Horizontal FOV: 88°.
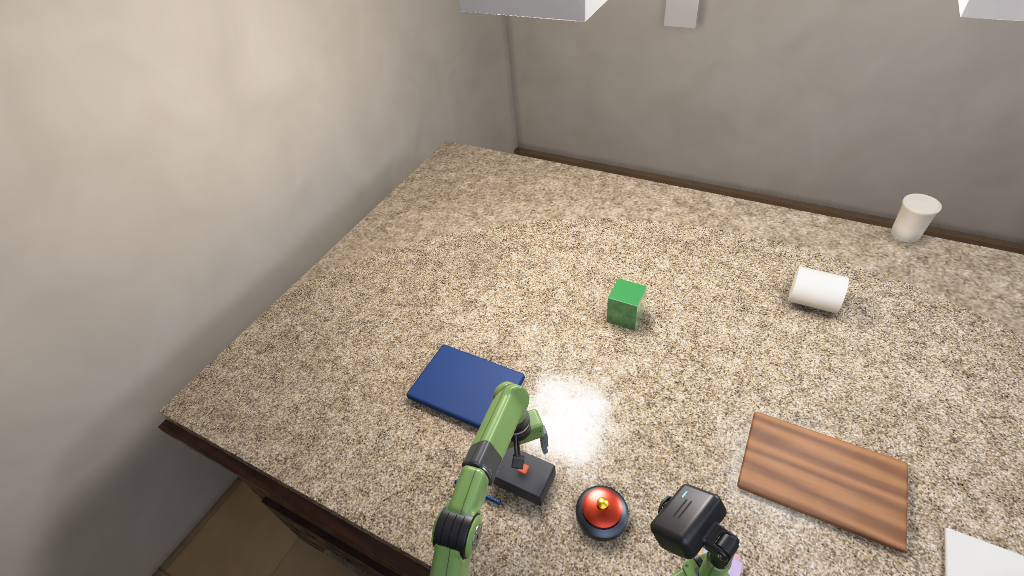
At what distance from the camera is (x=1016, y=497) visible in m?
1.182

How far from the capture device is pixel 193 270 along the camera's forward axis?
6.382 ft

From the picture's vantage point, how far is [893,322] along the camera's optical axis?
60.69 inches

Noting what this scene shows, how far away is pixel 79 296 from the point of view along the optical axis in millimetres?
1633

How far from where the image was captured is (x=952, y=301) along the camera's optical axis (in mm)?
1575

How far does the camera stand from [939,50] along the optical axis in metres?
2.479

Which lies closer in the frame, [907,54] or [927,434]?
[927,434]

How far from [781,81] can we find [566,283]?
2.013 metres

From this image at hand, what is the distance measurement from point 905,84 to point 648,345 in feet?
7.243

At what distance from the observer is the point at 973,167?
2733 millimetres

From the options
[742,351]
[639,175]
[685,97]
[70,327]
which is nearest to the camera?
[742,351]

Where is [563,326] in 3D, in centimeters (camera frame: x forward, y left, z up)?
(164.6, -15.9, -11.9)

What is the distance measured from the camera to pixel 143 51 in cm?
160.6

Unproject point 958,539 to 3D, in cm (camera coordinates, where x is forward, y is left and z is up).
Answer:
(112.4, -94.1, -53.0)

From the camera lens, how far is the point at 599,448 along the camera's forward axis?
1.355 m

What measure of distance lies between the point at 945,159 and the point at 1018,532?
2.335m

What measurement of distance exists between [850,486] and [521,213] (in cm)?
134.4

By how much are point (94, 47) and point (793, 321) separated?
7.047ft

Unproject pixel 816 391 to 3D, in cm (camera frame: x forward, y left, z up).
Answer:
(141.0, -80.5, -27.4)

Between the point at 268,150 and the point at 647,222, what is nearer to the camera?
the point at 647,222

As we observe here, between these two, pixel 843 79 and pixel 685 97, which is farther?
pixel 685 97

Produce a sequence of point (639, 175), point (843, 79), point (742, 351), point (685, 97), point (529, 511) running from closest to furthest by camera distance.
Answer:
point (529, 511)
point (742, 351)
point (843, 79)
point (685, 97)
point (639, 175)

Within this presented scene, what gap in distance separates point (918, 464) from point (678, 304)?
701mm
